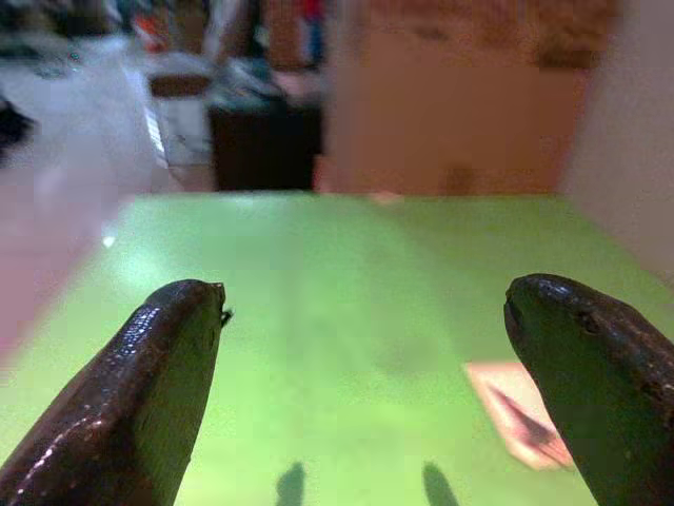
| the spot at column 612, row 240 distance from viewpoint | 53.2 centimetres |
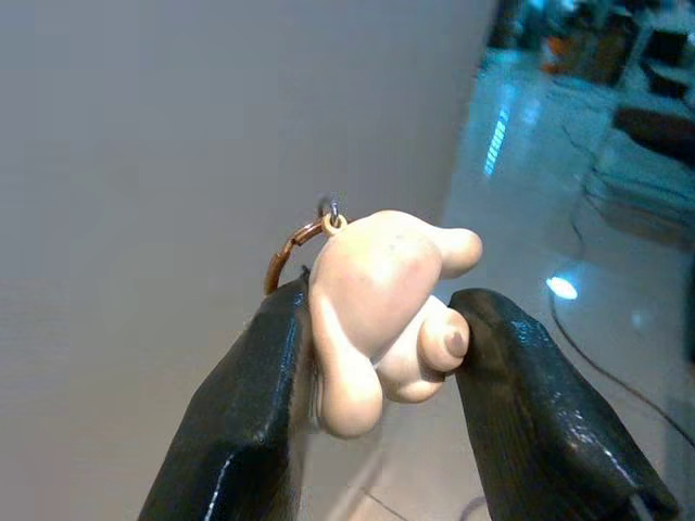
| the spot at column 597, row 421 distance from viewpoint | 6.0 centimetres |
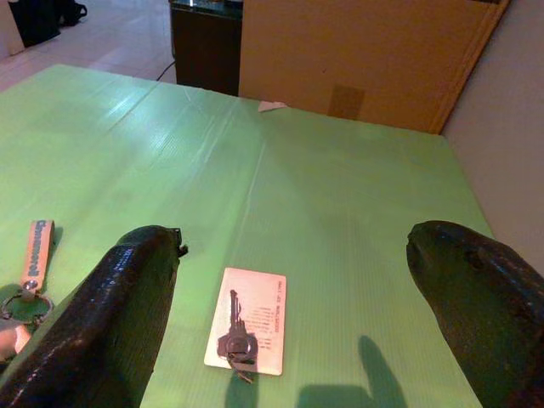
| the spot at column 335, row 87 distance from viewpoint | 50.4 centimetres |
